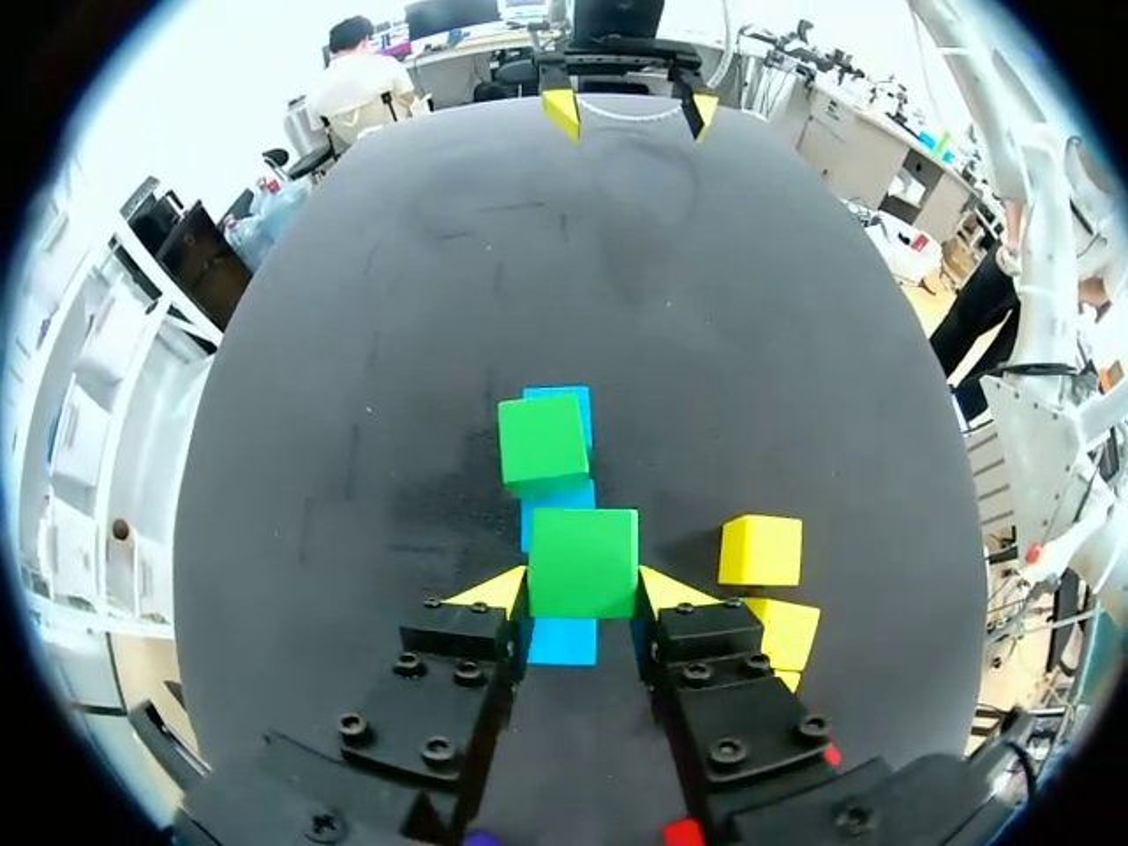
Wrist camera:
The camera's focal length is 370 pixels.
As the camera sees it, on which side, right or left, is the yellow cube at (762,547) free to be touched without a sideways swipe also catching the green cube at (582,547)?
(a) left
(b) right
(b) right
When shrinking the frame from the left edge only, which survives the crop longest, the green cube at (582,547) or the yellow cube at (762,547)?
(a) the yellow cube
(b) the green cube
(a) the yellow cube
